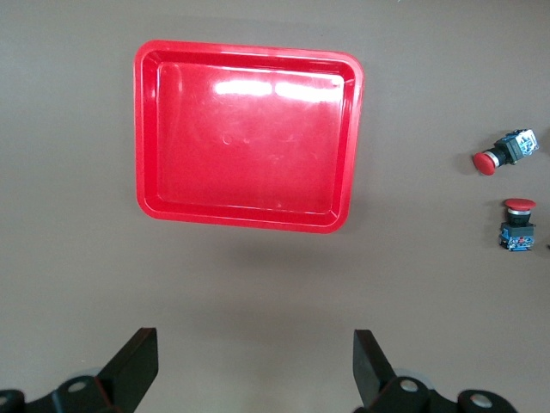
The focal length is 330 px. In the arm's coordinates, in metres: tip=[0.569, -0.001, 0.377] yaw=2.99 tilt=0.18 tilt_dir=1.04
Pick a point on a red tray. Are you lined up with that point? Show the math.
Red tray: at (247, 128)
Spot straight below the gripper: (286, 189)
Gap right in the picture ≈ -0.060 m
Gap up in the picture ≈ 0.095 m
Picture right, in the arm's axes = (cos(yaw), sin(yaw)) = (cos(2.99), sin(2.99)) = (-0.989, 0.151)
Picture up, in the arm's axes = (-sin(yaw), cos(yaw)) = (-0.151, -0.989)
Move = gap right * picture right + gap up * picture up = -0.060 * (-0.989, 0.151) + 0.095 * (-0.151, -0.989) = (0.045, -0.103) m
New position = tip + move = (0.569, -0.001) + (0.045, -0.103) = (0.614, -0.104) m
Length of the move = sqrt(0.045^2 + (-0.103)^2) = 0.112 m
Lined up (within 0.02 m)? 0.112 >= 0.02, so no
